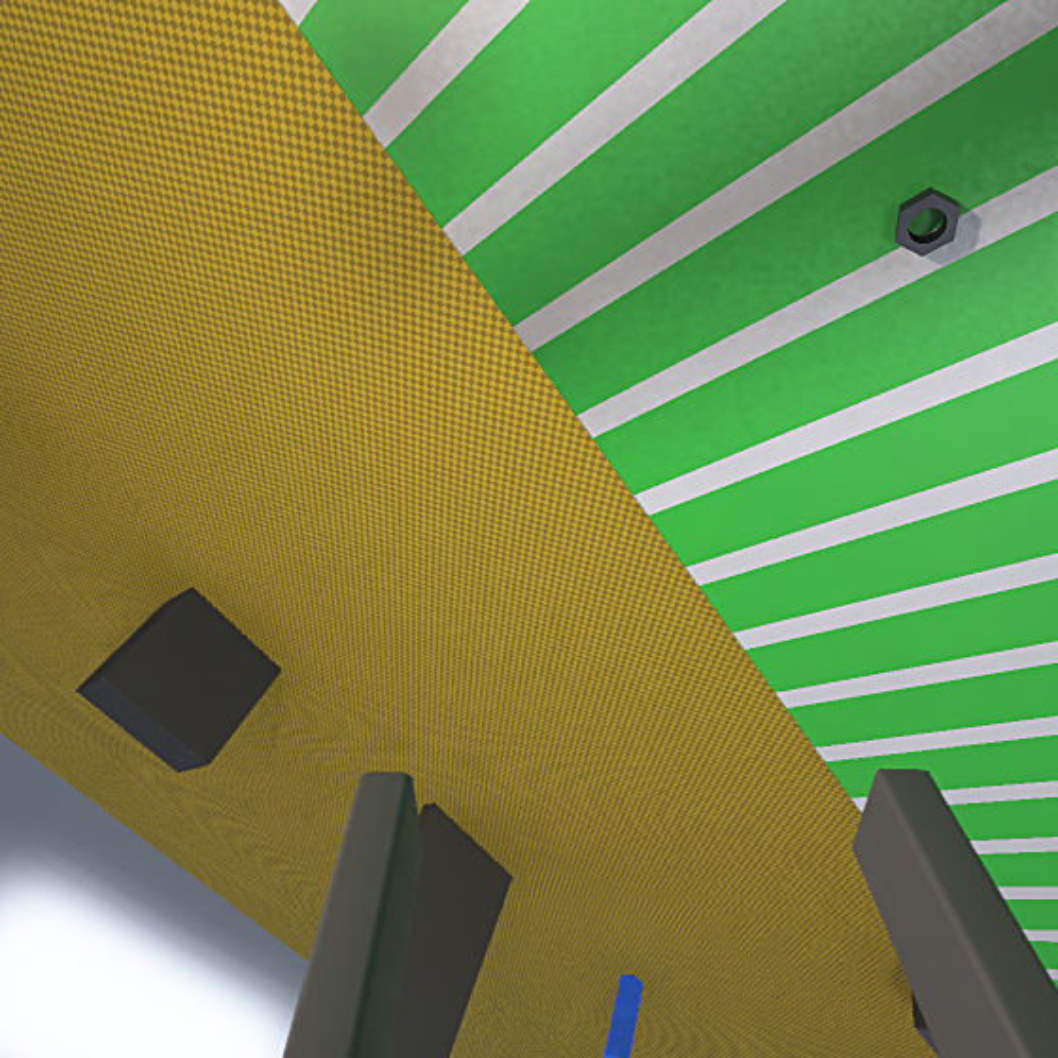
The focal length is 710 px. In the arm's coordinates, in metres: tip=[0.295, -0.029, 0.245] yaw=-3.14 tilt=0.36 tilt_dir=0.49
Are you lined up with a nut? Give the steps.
Nut: pixel (938, 235)
Spot straight below the gripper: (771, 250)
Error right in the image ≈ 0.058 m
Error up in the image ≈ 0.012 m
Image right, in the arm's axes = (cos(yaw), sin(yaw)) = (cos(-3.14), sin(-3.14)) = (-1.000, -0.002)
Image up, in the arm's axes = (-sin(yaw), cos(yaw)) = (0.002, -1.000)
Move = error right * image right + error up * image up = 0.058 * (-1.000, -0.002) + 0.012 * (0.002, -1.000) = (-0.058, -0.012) m
Target = tip + move = (0.295, -0.029) + (-0.058, -0.012) = (0.237, -0.041) m
Distance to move = sqrt((-0.058)^2 + (-0.012)^2) = 0.059 m
Lined up (within 0.02 m)? 0.059 >= 0.02, so no
